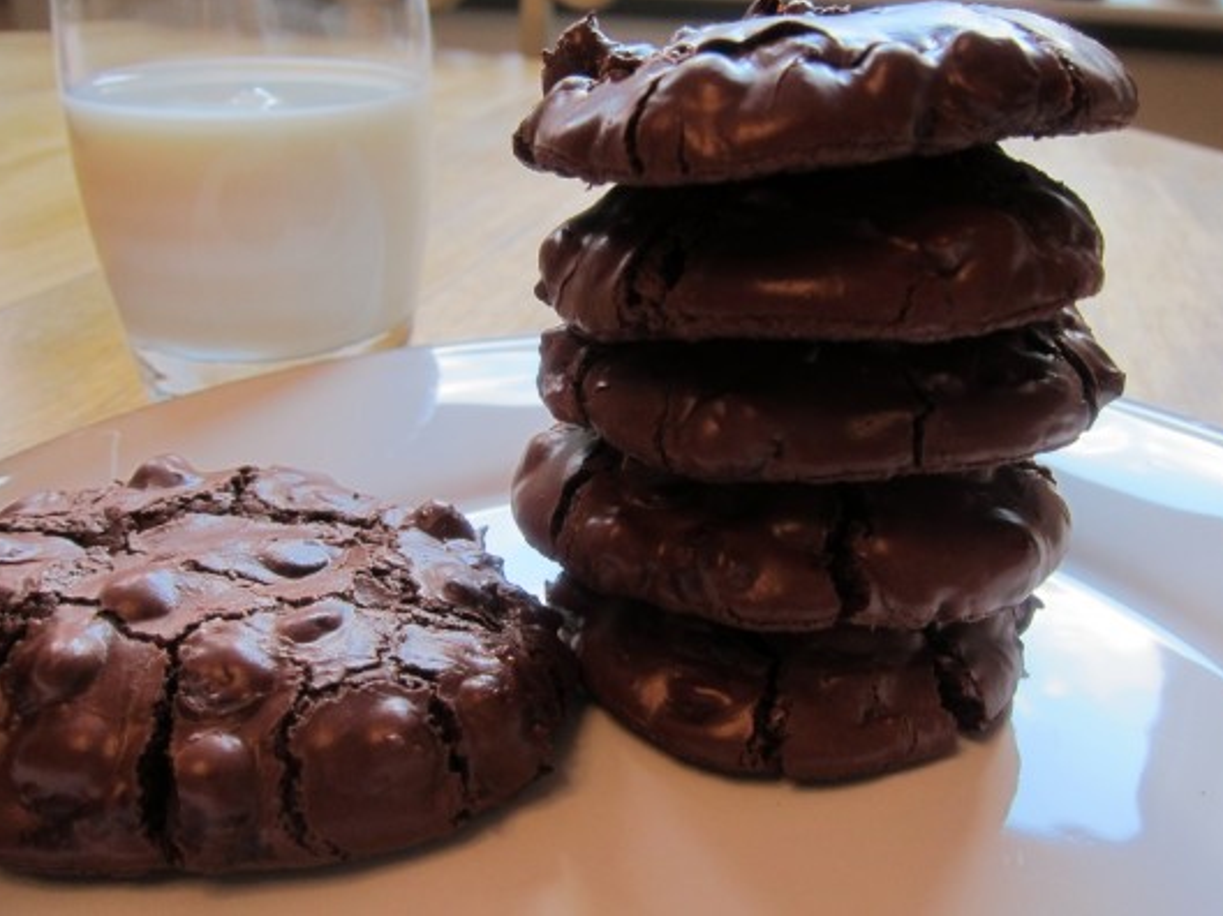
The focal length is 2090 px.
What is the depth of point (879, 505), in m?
0.312
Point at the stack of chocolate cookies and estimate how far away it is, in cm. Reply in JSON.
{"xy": [812, 371], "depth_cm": 30.5}
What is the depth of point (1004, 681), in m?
0.320
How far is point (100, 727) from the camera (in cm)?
28.6
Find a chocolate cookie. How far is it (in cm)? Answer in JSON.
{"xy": [814, 93], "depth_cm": 27.6}
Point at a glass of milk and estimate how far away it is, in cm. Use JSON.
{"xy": [246, 142], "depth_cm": 40.8}
